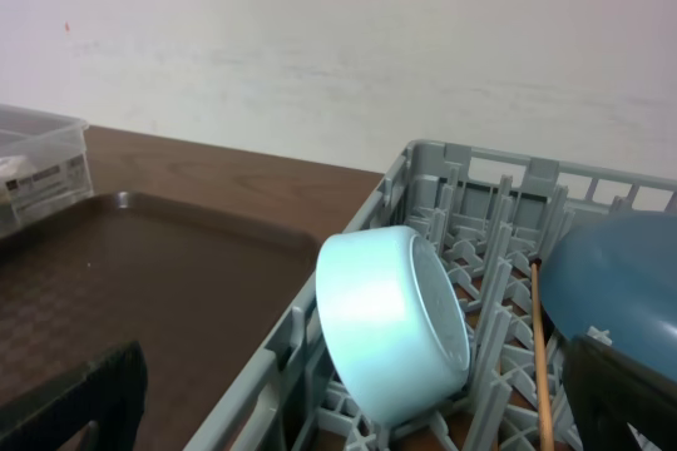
Query: How far is the large dark blue round dish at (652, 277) from where the fingertips are? Round it. Don't use digits.
Result: Twenty-four centimetres
Query: Tell me the sideways distance I'd have to cover to line up with the brown serving tray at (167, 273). Round it. Don't use digits.
Result: Left by eighteen centimetres
Query: What's the approach distance from the fingertips to the brown serving tray? Round it. Don't use digits.
Result: Twenty-six centimetres
